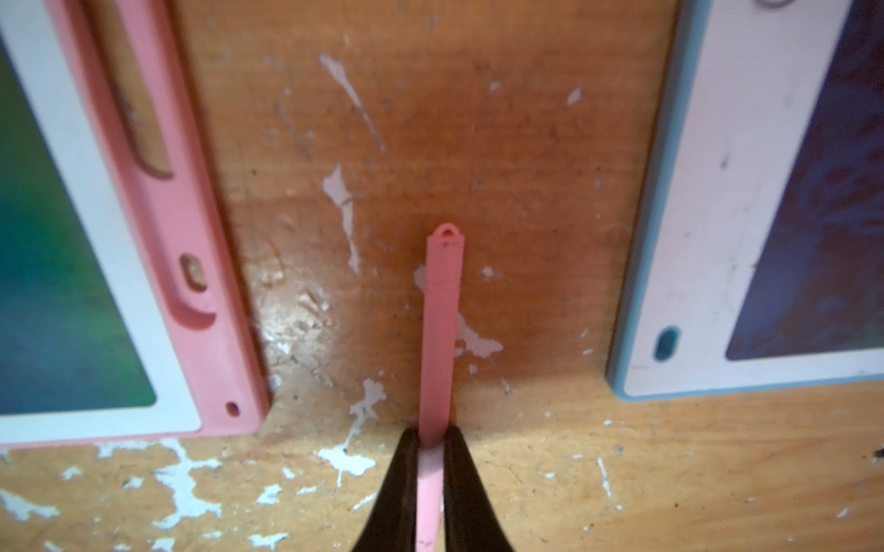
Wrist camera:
**What left/right and up/down correction puts the pink stylus at pixel <446, 240> dead ahead of the jaws (centimetres)? Use a full sentence.**
The planar move that aligns the end effector with the pink stylus at pixel <446, 240> is 0.2 cm to the right and 6.3 cm up.

